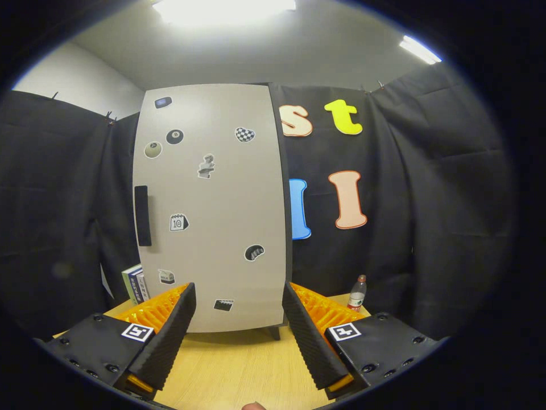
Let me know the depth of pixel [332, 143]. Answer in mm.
approx. 839mm

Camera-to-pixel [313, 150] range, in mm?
approx. 842mm

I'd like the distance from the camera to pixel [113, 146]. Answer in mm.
approx. 743mm

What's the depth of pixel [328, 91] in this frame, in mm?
approx. 859mm

